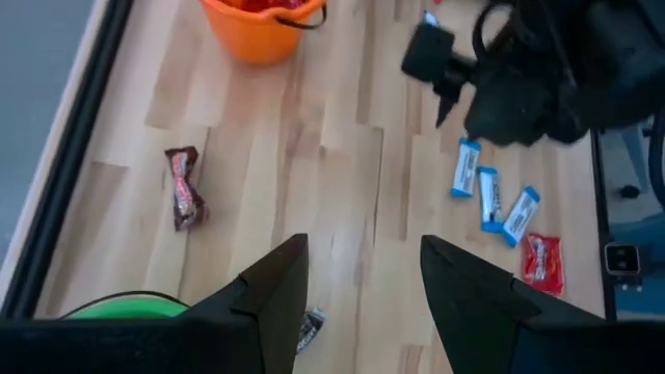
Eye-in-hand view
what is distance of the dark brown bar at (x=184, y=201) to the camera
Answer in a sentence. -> The distance between the camera and the dark brown bar at (x=184, y=201) comes out to 377 millimetres.
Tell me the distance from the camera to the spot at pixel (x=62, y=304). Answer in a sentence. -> Measured from the camera, the spot at pixel (x=62, y=304) is 352 millimetres away.
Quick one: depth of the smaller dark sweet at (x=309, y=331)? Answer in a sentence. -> From the lens, the smaller dark sweet at (x=309, y=331) is about 383 millimetres away.
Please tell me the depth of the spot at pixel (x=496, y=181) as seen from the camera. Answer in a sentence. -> The camera is separated from the spot at pixel (x=496, y=181) by 489 millimetres.
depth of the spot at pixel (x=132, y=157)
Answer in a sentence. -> The spot at pixel (x=132, y=157) is at a depth of 398 millimetres.
